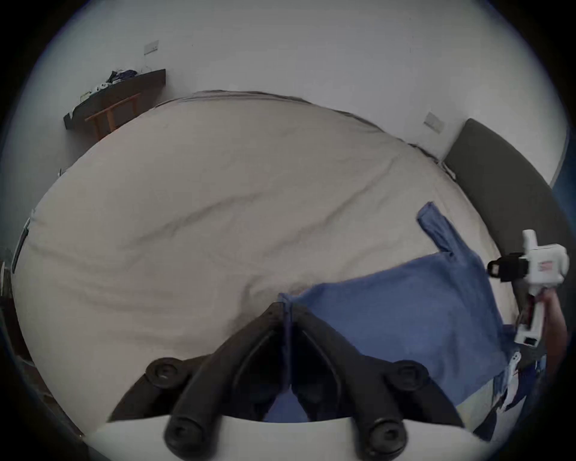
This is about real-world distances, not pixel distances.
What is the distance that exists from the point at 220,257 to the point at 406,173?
2.012 ft

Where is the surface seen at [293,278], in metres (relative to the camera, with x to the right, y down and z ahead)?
(0.006, 0.051, 0.177)

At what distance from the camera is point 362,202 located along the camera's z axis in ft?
0.961

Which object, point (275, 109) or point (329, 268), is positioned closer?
point (329, 268)

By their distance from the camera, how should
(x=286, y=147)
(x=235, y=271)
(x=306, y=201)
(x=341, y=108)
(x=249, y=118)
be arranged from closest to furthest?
(x=235, y=271)
(x=306, y=201)
(x=286, y=147)
(x=249, y=118)
(x=341, y=108)

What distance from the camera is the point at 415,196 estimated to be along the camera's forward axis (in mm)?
389

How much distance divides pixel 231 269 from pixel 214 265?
0.73 inches

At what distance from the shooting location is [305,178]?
0.284 m

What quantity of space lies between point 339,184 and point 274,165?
0.124 m

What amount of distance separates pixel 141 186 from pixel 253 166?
0.190 m

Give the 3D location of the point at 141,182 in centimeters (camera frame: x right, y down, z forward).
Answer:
(-23.2, -7.7, 19.6)

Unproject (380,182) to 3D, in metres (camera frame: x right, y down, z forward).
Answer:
(0.220, -0.116, 0.361)

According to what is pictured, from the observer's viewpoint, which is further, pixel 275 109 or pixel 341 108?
pixel 341 108

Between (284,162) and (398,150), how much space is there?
659 mm

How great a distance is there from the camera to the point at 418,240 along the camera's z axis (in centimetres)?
27.8

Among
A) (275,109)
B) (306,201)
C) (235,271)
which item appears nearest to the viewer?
(235,271)

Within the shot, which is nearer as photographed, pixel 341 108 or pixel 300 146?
pixel 300 146

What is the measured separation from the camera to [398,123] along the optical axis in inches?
33.94

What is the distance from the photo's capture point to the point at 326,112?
64.7cm

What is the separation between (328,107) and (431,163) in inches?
30.63

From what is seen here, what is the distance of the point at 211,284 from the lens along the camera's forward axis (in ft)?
0.495

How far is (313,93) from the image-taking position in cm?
84.5

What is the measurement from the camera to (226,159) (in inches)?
10.52
